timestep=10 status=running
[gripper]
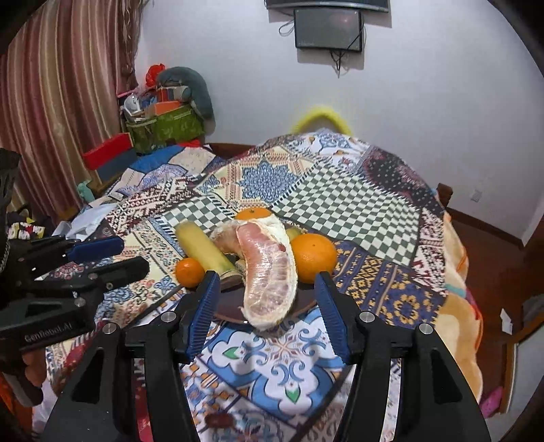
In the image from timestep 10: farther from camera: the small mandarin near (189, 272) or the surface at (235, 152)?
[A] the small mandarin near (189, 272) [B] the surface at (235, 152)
B
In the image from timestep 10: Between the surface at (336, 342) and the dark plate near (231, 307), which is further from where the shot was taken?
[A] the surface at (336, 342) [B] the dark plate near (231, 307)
B
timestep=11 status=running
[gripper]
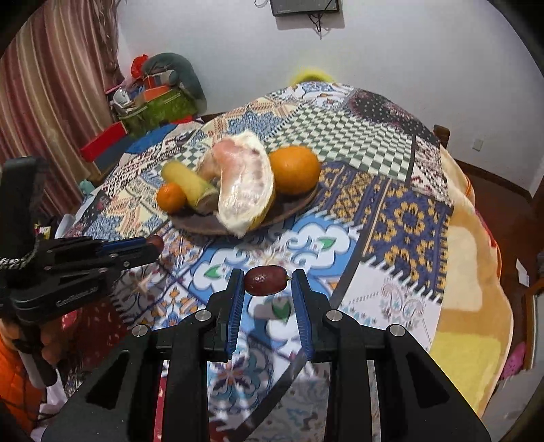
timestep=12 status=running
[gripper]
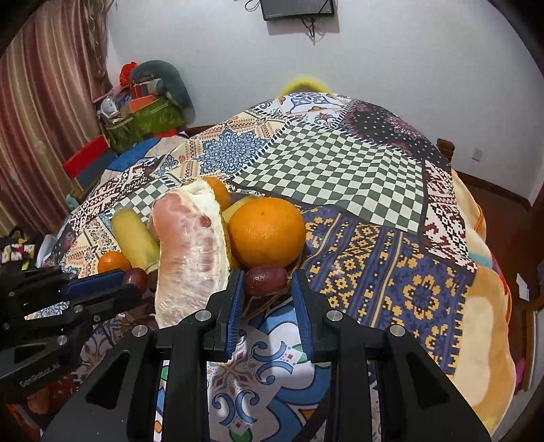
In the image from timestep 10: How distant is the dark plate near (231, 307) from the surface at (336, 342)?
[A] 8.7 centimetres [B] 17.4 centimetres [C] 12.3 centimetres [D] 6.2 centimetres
B
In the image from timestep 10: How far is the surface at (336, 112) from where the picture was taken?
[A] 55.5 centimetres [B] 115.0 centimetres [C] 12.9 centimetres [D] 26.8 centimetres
B
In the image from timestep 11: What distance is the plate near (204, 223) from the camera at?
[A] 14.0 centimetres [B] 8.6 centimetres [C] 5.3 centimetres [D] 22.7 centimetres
D
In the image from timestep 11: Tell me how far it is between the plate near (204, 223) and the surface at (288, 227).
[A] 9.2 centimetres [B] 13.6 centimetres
A
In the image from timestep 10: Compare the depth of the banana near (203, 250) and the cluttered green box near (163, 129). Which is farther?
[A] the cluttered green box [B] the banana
A
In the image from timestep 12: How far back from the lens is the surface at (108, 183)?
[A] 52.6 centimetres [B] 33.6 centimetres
B
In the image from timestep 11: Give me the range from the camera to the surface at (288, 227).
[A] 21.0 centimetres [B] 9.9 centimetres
A
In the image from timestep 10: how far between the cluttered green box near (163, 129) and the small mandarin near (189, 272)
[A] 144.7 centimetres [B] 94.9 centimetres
A
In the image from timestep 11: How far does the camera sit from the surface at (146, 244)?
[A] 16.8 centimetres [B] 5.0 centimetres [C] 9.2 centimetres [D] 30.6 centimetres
A
